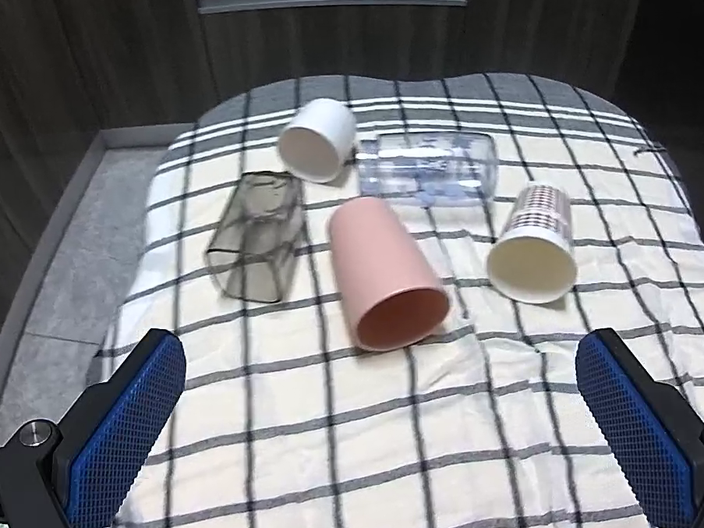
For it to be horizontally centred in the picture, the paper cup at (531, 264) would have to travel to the left.
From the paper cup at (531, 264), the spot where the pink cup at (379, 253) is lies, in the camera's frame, 119 mm left, 13 mm up and 23 mm back.
